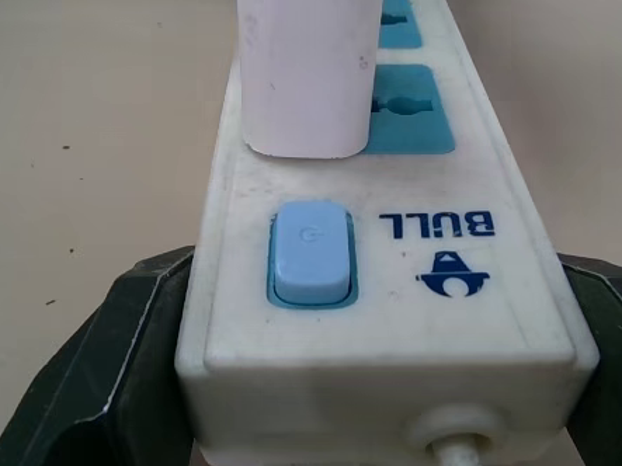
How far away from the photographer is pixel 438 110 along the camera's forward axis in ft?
0.343

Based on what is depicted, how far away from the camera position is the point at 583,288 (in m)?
0.079

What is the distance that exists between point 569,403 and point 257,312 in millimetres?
43

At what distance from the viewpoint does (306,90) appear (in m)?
0.085

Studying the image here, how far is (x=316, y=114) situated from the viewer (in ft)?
0.287

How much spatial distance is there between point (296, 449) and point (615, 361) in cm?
4.4

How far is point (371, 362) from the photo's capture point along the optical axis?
69mm

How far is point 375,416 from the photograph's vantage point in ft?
0.243

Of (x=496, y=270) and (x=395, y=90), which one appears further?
(x=395, y=90)

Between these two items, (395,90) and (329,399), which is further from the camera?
(395,90)

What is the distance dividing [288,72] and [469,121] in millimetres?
39

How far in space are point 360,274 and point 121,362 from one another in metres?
0.033

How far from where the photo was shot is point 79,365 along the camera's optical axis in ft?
0.211

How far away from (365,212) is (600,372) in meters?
0.039

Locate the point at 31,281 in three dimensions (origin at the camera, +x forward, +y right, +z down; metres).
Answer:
(0.119, -0.059, 0.010)

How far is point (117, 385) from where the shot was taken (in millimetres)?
61

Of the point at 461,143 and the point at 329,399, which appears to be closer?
the point at 329,399

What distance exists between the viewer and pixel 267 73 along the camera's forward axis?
8.5 cm

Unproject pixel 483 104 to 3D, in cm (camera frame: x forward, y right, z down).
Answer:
(10.9, 3.4, -2.6)

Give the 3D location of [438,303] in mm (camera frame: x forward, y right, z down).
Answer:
(74, 17, 9)

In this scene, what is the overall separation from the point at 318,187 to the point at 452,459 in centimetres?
4.4
